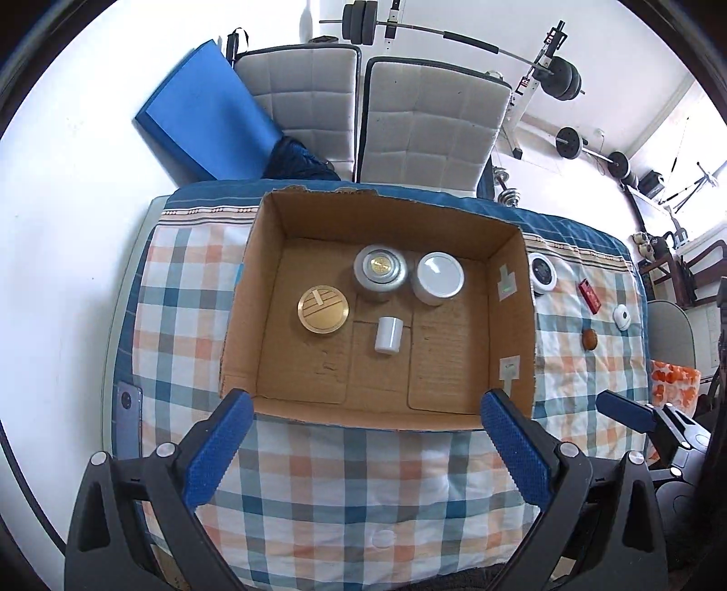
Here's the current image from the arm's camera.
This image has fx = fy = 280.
[request] Moving the open cardboard box located at (511, 336) horizontally to reach the small white cylinder: right or left?
Options: left | right
[reply] left
[request] Which is it in the photo: is the gold tin located at (322, 309) to the left or to the right of the white-lidded jar?
Options: left | right
[reply] left
[request] With the gripper camera view in mind, would the gold tin located at (322, 309) be narrower than 0.032m?
Options: Yes | No
[reply] No
[request] Camera directions only: what left/right, up/down and forward/back move takes the silver tin located at (381, 272) to the open cardboard box located at (511, 336)?
Options: right 0.169m, then up 0.080m, then back 0.014m | left 0.169m, then down 0.080m, then back 0.014m | right 0.169m, then down 0.080m, then back 0.014m | left 0.169m, then up 0.080m, then back 0.014m
[reply] right 0.169m, then down 0.080m, then back 0.014m
